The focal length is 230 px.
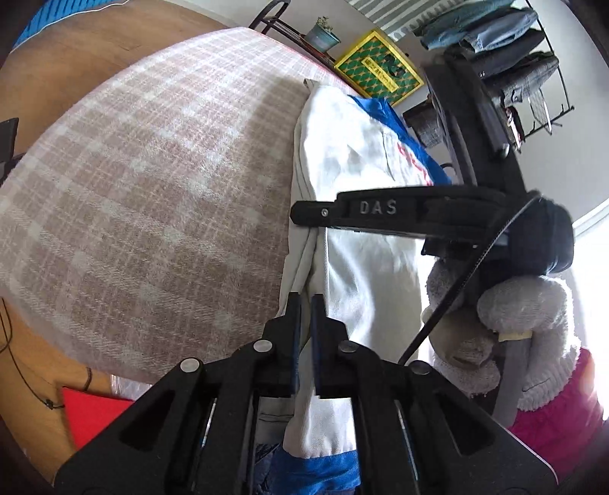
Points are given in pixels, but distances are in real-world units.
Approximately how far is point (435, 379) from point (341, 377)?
0.03 metres

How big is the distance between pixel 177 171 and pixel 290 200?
10.3cm

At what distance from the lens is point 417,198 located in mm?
93

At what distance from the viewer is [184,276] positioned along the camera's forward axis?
13.2 cm

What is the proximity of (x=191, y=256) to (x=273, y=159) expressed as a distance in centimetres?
12.9

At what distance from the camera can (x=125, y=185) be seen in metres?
0.13

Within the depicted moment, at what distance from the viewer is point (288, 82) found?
1.060 ft

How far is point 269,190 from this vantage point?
203mm

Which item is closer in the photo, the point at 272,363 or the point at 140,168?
the point at 272,363

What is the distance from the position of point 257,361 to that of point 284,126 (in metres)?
0.26

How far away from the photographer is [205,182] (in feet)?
0.55

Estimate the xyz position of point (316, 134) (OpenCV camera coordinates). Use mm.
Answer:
(13, -116, 239)

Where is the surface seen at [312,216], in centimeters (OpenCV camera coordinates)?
(0.5, -1.7, 15.6)

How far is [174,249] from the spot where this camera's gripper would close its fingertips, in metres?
0.09

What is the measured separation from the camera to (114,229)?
0.372 ft

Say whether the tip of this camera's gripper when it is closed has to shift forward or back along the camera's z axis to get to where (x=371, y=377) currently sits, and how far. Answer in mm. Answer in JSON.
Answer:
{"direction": "back", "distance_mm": 70}

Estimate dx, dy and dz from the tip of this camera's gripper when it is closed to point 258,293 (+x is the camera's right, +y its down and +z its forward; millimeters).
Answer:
(-32, 1, 28)

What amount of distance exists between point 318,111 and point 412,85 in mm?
945

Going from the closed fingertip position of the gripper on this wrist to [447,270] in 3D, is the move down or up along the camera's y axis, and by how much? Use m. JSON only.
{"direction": "up", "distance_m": 0.021}

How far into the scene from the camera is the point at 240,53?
293 mm

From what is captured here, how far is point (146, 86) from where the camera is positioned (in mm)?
161

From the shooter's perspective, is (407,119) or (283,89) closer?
(283,89)

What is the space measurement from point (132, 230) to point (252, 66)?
1.044 ft

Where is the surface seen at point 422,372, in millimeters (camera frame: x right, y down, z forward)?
(39, 43, 61)

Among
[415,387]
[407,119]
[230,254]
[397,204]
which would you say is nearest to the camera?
[415,387]

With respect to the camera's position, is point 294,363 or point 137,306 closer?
point 294,363

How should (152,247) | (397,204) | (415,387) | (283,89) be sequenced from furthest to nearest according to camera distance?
(283,89) → (152,247) → (397,204) → (415,387)
